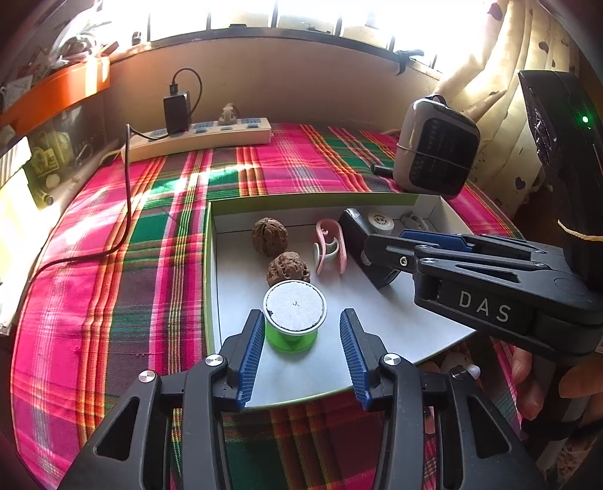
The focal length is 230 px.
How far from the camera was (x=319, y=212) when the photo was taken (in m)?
0.20

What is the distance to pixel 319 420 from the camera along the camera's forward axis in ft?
0.36

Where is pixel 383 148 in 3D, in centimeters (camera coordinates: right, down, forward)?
(16.0, -21.2, 40.2)

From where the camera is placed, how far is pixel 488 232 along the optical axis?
0.27 meters

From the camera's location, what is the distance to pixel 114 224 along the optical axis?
0.606 feet

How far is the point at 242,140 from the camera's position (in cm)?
31.9

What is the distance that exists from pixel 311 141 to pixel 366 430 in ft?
1.31

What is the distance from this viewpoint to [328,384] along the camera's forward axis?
0.12m

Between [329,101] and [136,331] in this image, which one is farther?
[329,101]

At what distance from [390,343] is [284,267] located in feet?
0.29

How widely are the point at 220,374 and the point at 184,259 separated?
124mm

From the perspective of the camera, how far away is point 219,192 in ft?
0.77

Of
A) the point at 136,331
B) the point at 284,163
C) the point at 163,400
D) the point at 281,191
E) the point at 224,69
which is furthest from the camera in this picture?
the point at 224,69

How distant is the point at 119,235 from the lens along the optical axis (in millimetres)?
176

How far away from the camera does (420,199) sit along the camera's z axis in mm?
221

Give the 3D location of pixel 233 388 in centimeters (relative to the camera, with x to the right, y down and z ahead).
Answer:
(-2.4, 4.6, 6.9)

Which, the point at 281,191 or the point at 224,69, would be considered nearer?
the point at 281,191

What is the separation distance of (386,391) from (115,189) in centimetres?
34.7

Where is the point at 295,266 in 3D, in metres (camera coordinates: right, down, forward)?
(-0.004, 0.006, 0.144)

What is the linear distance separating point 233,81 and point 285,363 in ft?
1.68

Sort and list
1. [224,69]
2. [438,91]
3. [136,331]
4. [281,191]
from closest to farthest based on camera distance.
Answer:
[136,331], [281,191], [224,69], [438,91]

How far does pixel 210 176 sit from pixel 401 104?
0.50m
